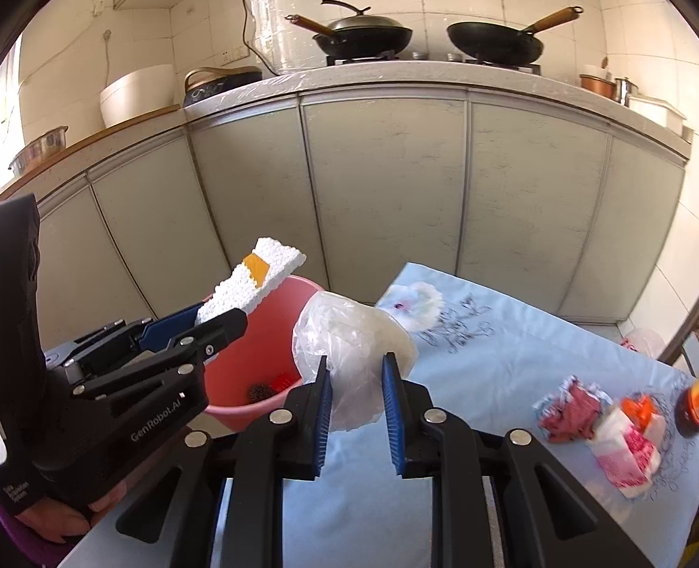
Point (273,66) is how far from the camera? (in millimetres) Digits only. 969
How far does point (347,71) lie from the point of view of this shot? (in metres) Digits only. 0.50
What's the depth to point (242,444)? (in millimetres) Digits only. 63
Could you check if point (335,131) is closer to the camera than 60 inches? yes
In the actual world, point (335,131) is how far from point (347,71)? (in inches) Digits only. 6
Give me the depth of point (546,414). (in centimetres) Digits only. 17
